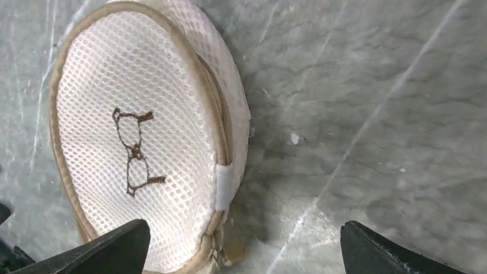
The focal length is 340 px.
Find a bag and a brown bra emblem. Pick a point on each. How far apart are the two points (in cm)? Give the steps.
Bag: pixel (150, 115), depth ≈ 19.1 cm
Brown bra emblem: pixel (130, 136), depth ≈ 20.8 cm
Difference across the image ≈ 2.0 cm
Depth difference = 20.8 − 19.1 = 1.7 cm
Total distance = √(difference across the image² + depth difference²) = √(2.0² + 1.7²) = 2.6 cm
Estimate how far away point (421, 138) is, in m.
0.144
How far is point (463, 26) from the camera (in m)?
0.129
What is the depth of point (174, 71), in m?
0.170
